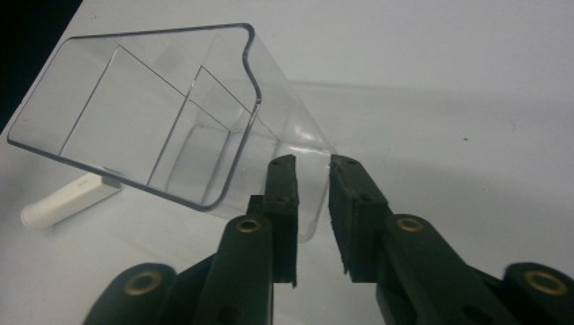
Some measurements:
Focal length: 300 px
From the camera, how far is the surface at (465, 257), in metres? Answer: It's 0.133 metres away.
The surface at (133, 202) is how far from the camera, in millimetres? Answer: Depth: 243 millimetres.
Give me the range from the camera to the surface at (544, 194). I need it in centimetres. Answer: 12.9 centimetres.
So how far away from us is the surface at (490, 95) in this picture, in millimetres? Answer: About 154 millimetres.
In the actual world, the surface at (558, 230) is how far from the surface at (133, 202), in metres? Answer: 0.269 metres
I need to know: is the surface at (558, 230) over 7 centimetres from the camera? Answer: Yes
